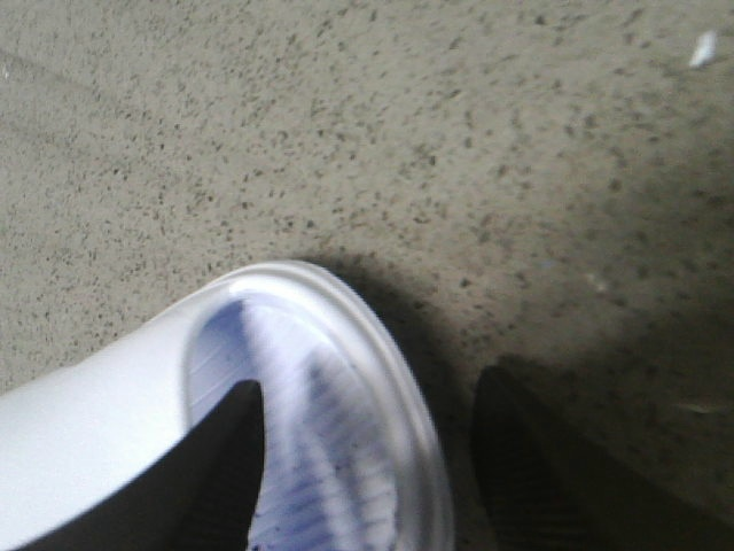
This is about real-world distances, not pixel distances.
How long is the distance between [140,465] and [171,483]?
5.8 cm

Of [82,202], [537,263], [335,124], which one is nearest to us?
[537,263]

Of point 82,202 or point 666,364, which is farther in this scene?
point 82,202

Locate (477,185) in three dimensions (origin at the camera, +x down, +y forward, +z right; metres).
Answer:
(-0.020, 0.141, 0.027)

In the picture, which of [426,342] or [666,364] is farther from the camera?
[426,342]

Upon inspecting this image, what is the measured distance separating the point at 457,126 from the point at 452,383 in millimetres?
66

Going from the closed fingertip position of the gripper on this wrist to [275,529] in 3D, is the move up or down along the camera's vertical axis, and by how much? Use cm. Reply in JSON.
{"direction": "down", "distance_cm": 2.9}

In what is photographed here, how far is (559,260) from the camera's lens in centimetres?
12.5

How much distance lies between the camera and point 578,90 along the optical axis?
0.130 m

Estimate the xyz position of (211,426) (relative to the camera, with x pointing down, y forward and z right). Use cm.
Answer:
(2.7, 9.2, -2.6)

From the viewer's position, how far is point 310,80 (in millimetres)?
182

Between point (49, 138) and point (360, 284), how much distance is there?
0.701 ft

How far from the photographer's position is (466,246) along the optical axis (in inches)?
5.48

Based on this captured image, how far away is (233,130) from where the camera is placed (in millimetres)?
201

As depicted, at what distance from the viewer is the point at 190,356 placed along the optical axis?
0.137m

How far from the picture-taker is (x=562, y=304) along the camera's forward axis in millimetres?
123

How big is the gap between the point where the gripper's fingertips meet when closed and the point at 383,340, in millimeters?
16

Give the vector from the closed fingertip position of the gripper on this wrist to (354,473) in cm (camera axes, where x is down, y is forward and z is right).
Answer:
(1.3, 0.4, -0.4)

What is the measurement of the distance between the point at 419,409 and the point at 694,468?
51mm

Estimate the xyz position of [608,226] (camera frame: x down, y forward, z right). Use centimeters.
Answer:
(-0.8, 12.1, 5.1)

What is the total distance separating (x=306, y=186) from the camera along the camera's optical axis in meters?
0.175

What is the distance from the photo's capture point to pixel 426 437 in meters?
0.112

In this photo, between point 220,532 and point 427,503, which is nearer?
point 220,532

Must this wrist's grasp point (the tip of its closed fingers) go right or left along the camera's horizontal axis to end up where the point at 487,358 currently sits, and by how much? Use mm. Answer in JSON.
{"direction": "right", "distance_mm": 26}

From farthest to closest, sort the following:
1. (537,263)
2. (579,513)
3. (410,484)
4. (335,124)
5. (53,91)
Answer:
(53,91) → (335,124) → (537,263) → (410,484) → (579,513)

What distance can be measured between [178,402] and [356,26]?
121 mm

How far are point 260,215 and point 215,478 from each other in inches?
4.51
